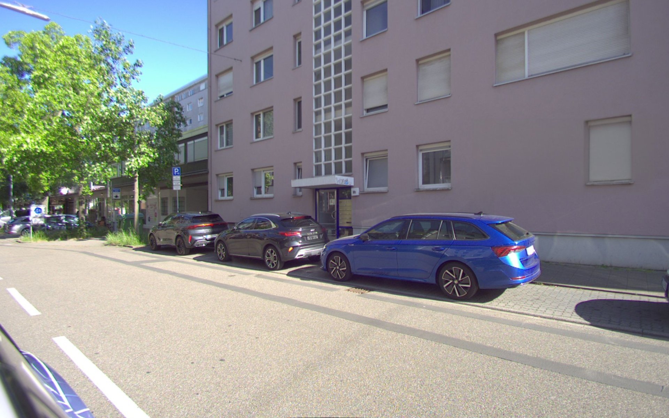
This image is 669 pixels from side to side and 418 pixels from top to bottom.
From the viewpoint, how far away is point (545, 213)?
8.89 meters

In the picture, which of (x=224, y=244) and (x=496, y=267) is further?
(x=224, y=244)

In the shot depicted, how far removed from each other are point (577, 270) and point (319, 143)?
400 inches

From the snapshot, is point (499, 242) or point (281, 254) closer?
point (499, 242)

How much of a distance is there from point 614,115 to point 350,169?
8005 mm

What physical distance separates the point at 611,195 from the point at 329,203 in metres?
9.79

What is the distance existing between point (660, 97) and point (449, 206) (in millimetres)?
5157

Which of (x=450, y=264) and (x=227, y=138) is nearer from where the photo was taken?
(x=450, y=264)

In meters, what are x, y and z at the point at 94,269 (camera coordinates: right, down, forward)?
(-6.80, 1.72, 10.05)

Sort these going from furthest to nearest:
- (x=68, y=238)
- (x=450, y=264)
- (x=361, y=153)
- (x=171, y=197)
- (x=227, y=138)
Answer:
(x=171, y=197)
(x=68, y=238)
(x=227, y=138)
(x=361, y=153)
(x=450, y=264)

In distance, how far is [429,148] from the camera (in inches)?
440

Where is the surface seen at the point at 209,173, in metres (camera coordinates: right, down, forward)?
(-6.84, -1.90, 19.81)

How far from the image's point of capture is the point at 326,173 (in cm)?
1499

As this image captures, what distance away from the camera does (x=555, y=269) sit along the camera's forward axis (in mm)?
7942

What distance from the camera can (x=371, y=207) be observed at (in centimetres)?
1245

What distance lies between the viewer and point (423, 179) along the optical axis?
1149cm

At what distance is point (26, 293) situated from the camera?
22.1ft

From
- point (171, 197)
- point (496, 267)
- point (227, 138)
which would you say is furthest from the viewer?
point (171, 197)

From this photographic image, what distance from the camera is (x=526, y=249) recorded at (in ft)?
18.6

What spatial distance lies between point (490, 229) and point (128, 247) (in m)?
16.5

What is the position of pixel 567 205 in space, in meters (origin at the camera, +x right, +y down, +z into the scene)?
(5.87, -0.05, 8.58)

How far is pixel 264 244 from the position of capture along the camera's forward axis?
31.3 ft

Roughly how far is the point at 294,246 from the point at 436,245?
161 inches
